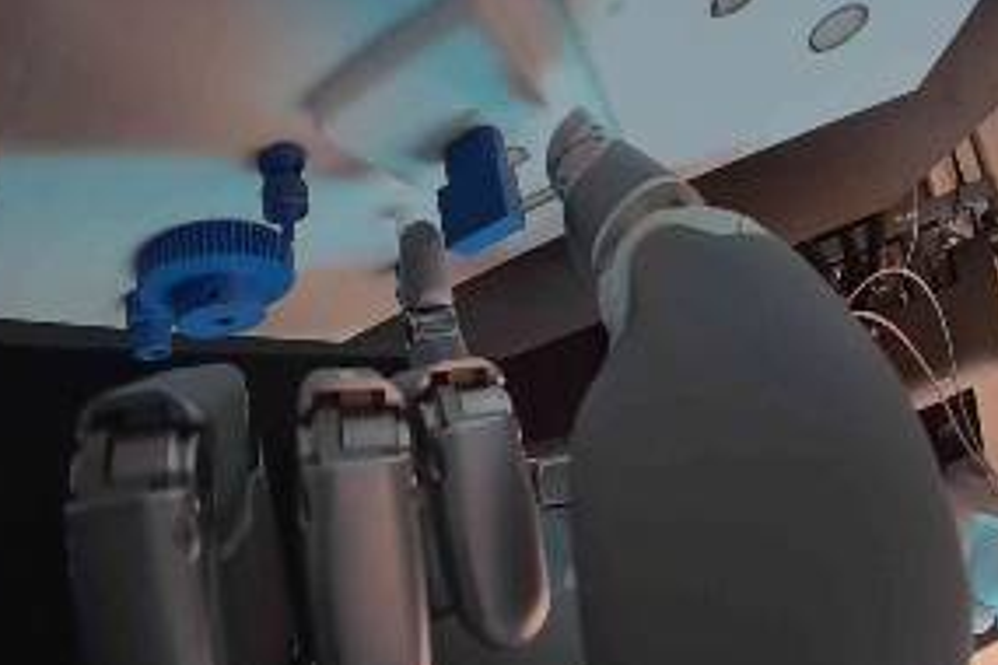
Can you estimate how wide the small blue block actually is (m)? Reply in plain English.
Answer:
It's about 0.022 m across.
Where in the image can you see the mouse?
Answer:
I don't see a mouse.
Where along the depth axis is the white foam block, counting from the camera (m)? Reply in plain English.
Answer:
There isn't a white foam block in this view.
